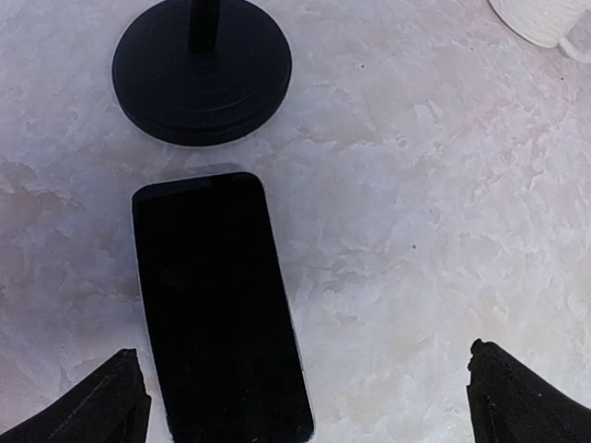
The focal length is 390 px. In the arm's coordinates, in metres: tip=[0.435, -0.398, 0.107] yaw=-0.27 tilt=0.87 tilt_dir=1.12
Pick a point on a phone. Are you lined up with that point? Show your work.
Phone: pixel (219, 301)
Where the gripper would land if it went straight down: (267, 356)
Error right in the image ~ -0.024 m
Error up in the image ~ 0.027 m
Image right, in the arm's axes = (cos(yaw), sin(yaw)) = (cos(-0.27), sin(-0.27)) = (0.964, -0.267)
Image up, in the arm's axes = (-sin(yaw), cos(yaw)) = (0.267, 0.964)
Move = error right * image right + error up * image up = -0.024 * (0.964, -0.267) + 0.027 * (0.267, 0.964) = (-0.016, 0.032) m
Target = tip + move = (0.435, -0.398) + (-0.016, 0.032) = (0.419, -0.366) m
Distance to move = sqrt((-0.016)**2 + 0.032**2) = 0.036 m
Lined up (within 0.02 m)? 0.036 >= 0.02, so no
